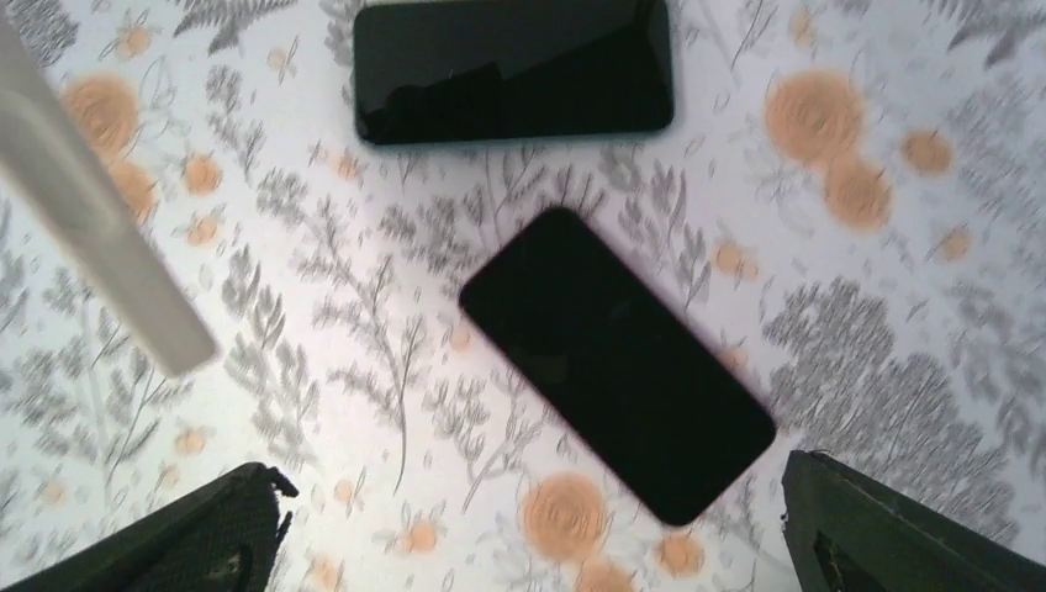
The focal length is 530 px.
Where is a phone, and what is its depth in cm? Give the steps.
Position in the image: (474, 68)
Opposite edges: (354, 76), (670, 61)
Span in pixels = √((670 − 354)² + (76 − 61)²) = 316 px
Actual span ≈ 14.5 cm
Depth = focal length × actual span ÷ span in pixels = 530 × 14.5 ÷ 316 = 24.3 cm
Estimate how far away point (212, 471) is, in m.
0.245
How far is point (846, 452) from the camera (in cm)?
24.3
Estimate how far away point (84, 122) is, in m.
0.251
